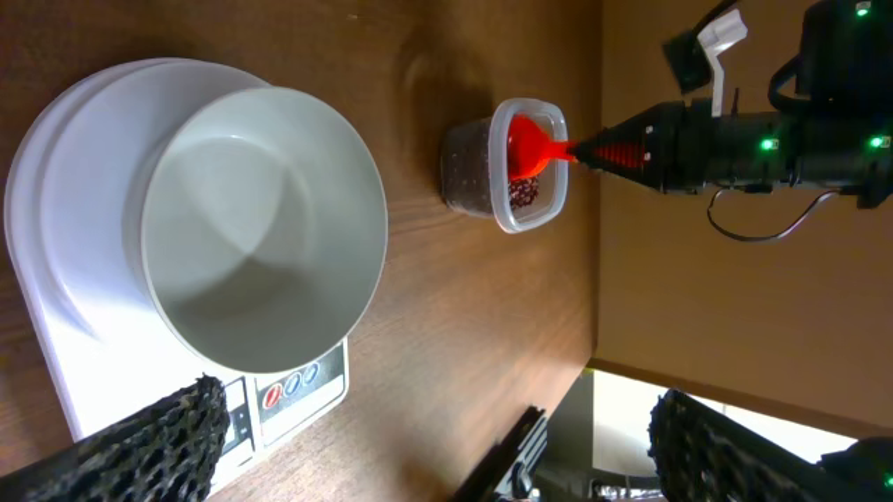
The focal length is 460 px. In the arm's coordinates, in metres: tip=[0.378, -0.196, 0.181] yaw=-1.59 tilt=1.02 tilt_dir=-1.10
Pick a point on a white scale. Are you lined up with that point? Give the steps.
White scale: pixel (119, 361)
Where the gripper would land if it went straight down: (130, 322)
Offset right in the image ≈ 0.001 m
Offset up in the image ≈ -0.019 m
Image right, in the arm's axes = (cos(yaw), sin(yaw)) = (cos(-1.59), sin(-1.59)) = (-0.019, -1.000)
Image up, in the arm's axes = (-sin(yaw), cos(yaw)) = (1.000, -0.019)
Move = offset right * image right + offset up * image up = 0.001 * (-0.019, -1.000) + (-0.019) * (1.000, -0.019) = (-0.019, -0.001) m
Goal = tip + move = (0.378, -0.196) + (-0.019, -0.001) = (0.359, -0.197) m
Length of the move = sqrt((-0.019)^2 + (-0.001)^2) = 0.019 m
Lined up (within 0.02 m)? 0.019 < 0.02, so yes
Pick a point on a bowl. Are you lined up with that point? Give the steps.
Bowl: pixel (265, 225)
Where the gripper would land if it went straight down: (130, 322)
Offset right in the image ≈ 0.060 m
Offset up in the image ≈ 0.041 m
Image right, in the arm's axes = (cos(yaw), sin(yaw)) = (cos(-1.59), sin(-1.59)) = (-0.019, -1.000)
Image up, in the arm's axes = (-sin(yaw), cos(yaw)) = (1.000, -0.019)
Move = offset right * image right + offset up * image up = 0.060 * (-0.019, -1.000) + 0.041 * (1.000, -0.019) = (0.040, -0.061) m
Goal = tip + move = (0.378, -0.196) + (0.040, -0.061) = (0.418, -0.257) m
Length of the move = sqrt(0.040^2 + (-0.061)^2) = 0.073 m
Lined up (within 0.02 m)? 0.073 >= 0.02, so no
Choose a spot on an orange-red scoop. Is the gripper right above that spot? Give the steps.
Orange-red scoop: pixel (535, 148)
Where the gripper would land if it went straight down: (130, 322)
Offset right in the image ≈ 0.330 m
Offset up in the image ≈ 0.120 m
Image right, in the arm's axes = (cos(yaw), sin(yaw)) = (cos(-1.59), sin(-1.59)) = (-0.019, -1.000)
Image up, in the arm's axes = (-sin(yaw), cos(yaw)) = (1.000, -0.019)
Move = offset right * image right + offset up * image up = 0.330 * (-0.019, -1.000) + 0.120 * (1.000, -0.019) = (0.114, -0.332) m
Goal = tip + move = (0.378, -0.196) + (0.114, -0.332) = (0.492, -0.528) m
Length of the move = sqrt(0.114^2 + (-0.332)^2) = 0.351 m
Lined up (within 0.02 m)? 0.351 >= 0.02, so no
